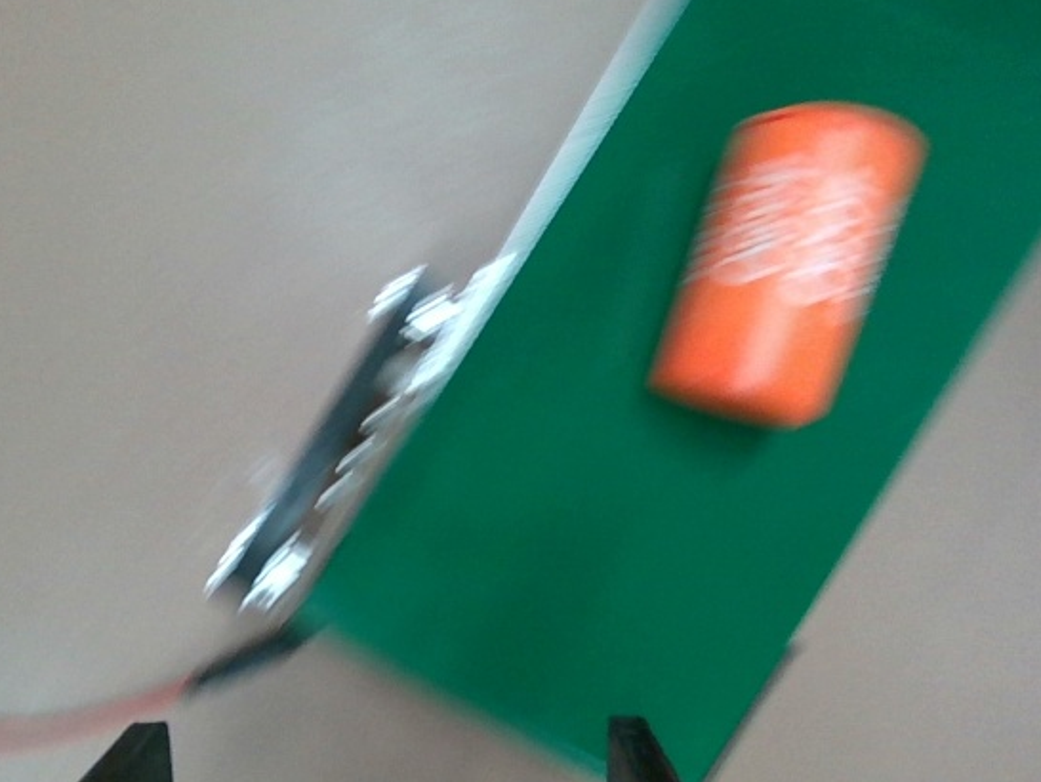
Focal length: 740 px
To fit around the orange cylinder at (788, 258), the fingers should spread 60 millimetres.
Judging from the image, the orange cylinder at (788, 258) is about 96 millimetres long.
